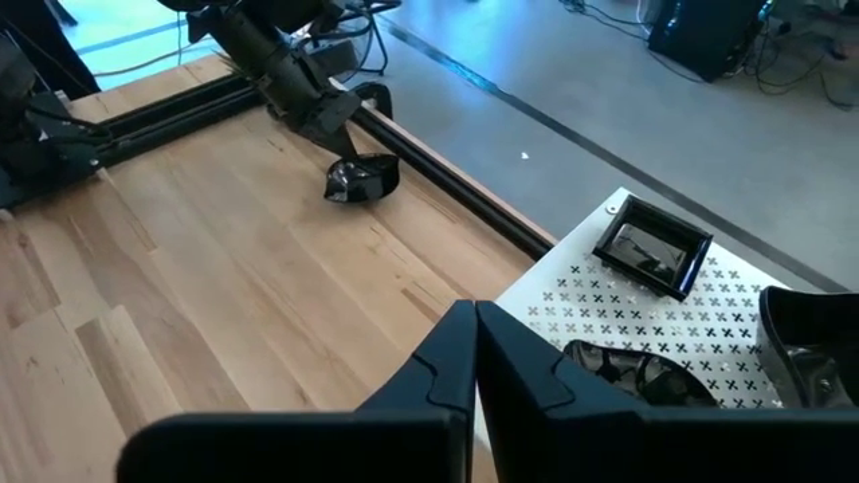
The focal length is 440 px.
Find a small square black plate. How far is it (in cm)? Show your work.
Position in the image: (651, 246)
Edge pixels: (610, 227), (697, 270)
Apparent span = sqrt((697 - 610)**2 + (270 - 227)**2) = 97 px
True span ~ 6.1 cm
Depth = focal length * true span / apparent span = 440 * 6.1 / 97 = 27.7 cm
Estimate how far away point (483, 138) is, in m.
2.02
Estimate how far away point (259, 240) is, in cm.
50.1
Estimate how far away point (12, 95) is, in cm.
45.6
